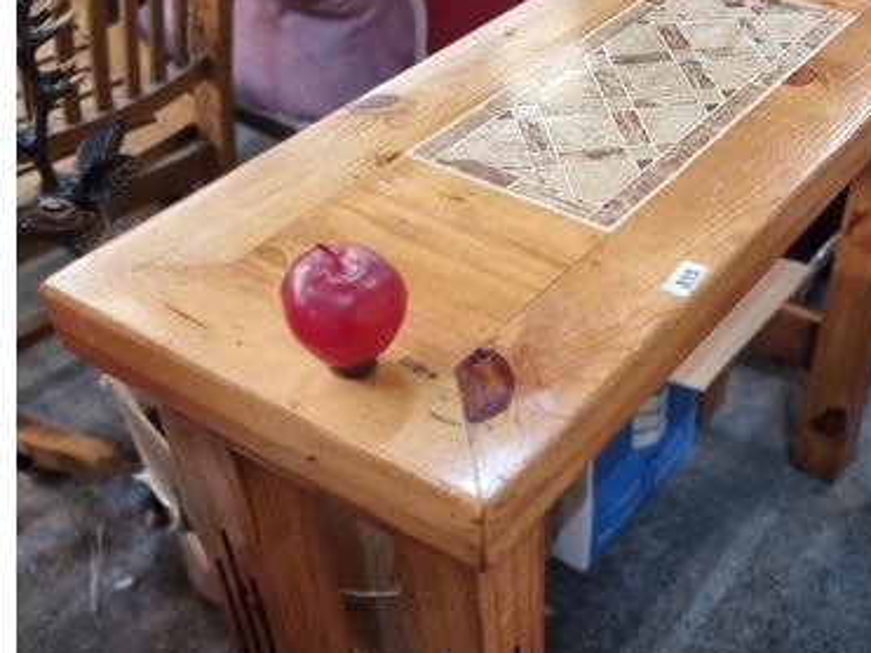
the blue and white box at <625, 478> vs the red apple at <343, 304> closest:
The red apple
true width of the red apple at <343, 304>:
8.6 centimetres
